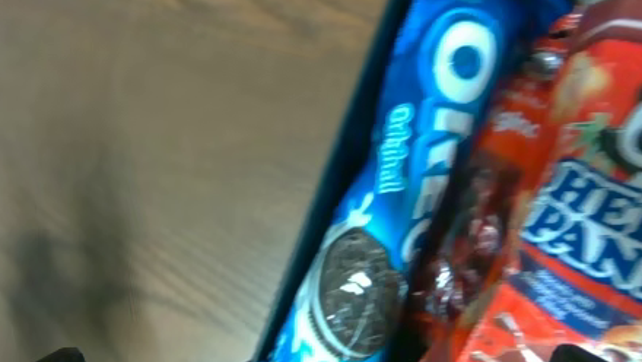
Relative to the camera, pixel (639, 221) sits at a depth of 4.9 inches.
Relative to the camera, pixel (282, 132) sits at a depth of 11.0 inches.
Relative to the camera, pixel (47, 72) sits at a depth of 14.6 inches.
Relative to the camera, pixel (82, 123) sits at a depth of 13.8 inches.
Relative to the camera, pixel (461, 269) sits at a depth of 6.7 inches.
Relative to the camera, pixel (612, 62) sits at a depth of 5.2 inches.
